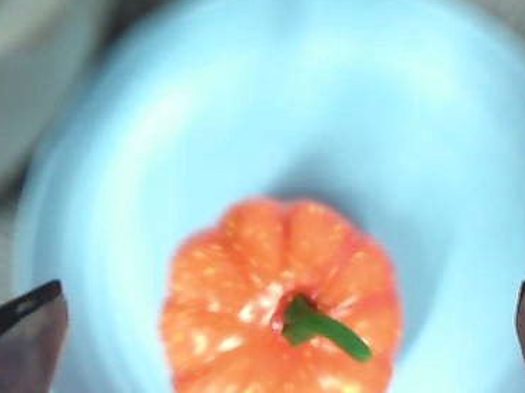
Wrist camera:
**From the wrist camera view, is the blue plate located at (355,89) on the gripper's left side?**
no

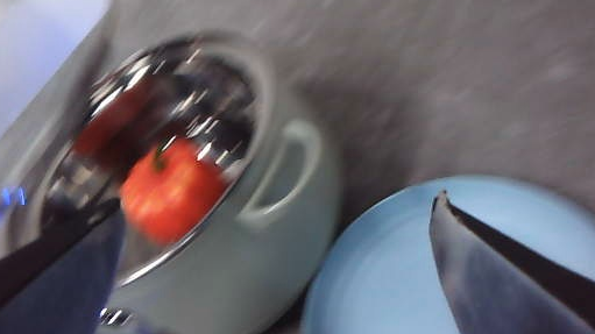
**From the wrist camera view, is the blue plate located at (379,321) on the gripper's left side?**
no

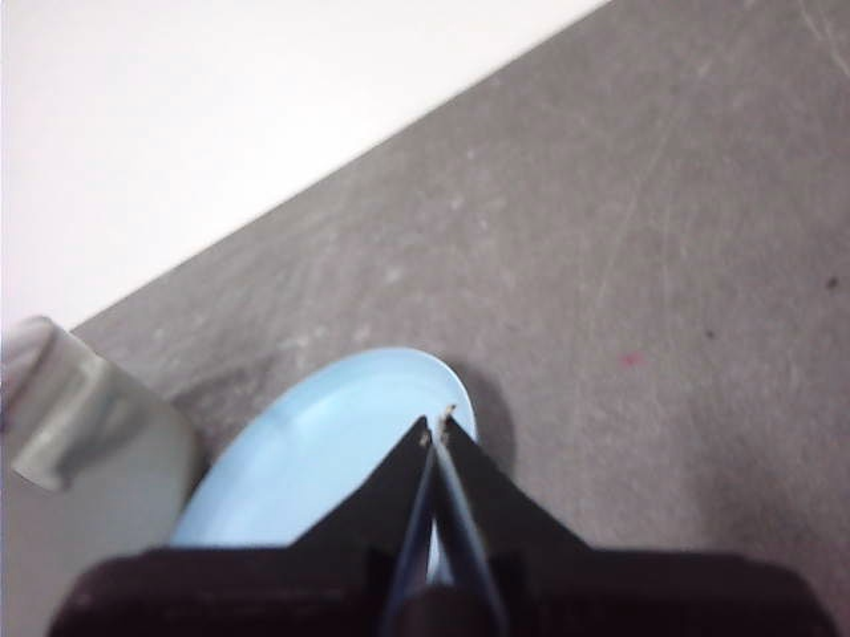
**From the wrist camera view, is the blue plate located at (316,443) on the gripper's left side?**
yes

